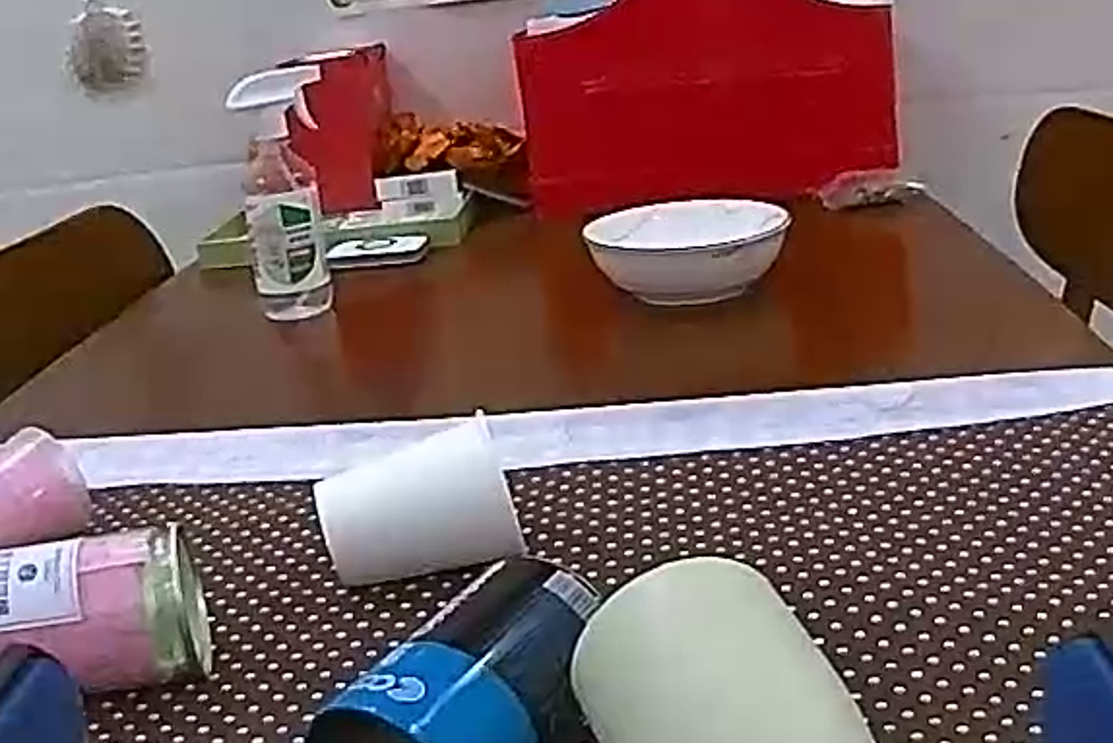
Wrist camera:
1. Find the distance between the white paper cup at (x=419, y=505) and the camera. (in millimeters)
539
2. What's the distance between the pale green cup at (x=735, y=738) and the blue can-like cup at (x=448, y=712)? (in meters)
0.090
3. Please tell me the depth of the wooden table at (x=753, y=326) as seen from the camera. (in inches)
34.4
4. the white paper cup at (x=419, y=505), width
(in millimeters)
59
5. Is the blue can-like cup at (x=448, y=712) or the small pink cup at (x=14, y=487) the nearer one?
blue can-like cup
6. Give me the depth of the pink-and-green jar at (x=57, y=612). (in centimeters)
44.7
